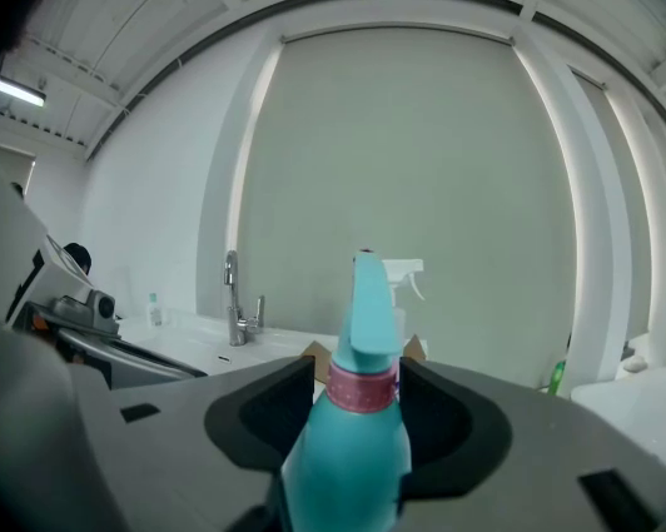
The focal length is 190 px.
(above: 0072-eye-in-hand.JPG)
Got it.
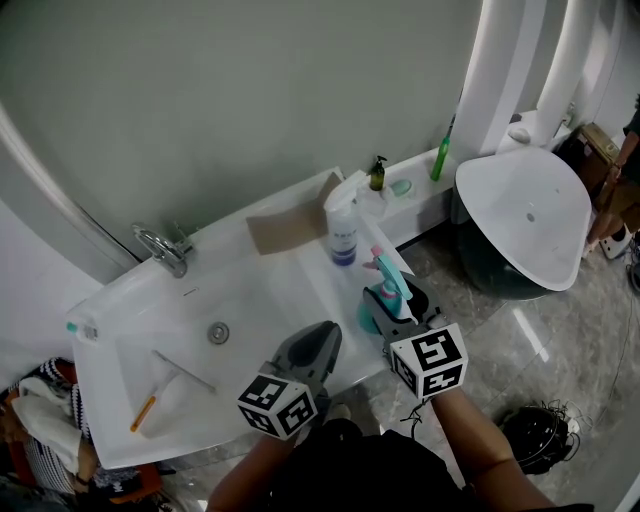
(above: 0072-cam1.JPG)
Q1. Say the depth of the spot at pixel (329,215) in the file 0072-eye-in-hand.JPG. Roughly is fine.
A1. It's roughly 0.71 m from the lens.

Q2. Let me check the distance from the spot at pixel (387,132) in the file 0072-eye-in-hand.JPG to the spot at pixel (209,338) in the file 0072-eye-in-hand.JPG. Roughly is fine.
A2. It comes to 0.98 m.

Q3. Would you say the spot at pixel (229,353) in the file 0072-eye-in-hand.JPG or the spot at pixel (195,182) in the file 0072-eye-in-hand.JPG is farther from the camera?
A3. The spot at pixel (195,182) in the file 0072-eye-in-hand.JPG, it's more distant.

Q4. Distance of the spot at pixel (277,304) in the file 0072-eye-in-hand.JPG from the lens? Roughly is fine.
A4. Roughly 0.76 m.

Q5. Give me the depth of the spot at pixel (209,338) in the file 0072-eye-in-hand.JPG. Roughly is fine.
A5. It's about 0.51 m away.

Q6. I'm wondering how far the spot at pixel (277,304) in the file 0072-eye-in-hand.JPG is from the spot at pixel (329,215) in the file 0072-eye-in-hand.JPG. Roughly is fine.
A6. 0.41 m or so.

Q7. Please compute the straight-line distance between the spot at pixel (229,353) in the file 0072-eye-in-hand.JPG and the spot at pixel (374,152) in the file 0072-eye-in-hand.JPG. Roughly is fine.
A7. They're about 0.85 m apart.

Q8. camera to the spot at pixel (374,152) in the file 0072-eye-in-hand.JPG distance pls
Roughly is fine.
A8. Looks like 0.67 m.

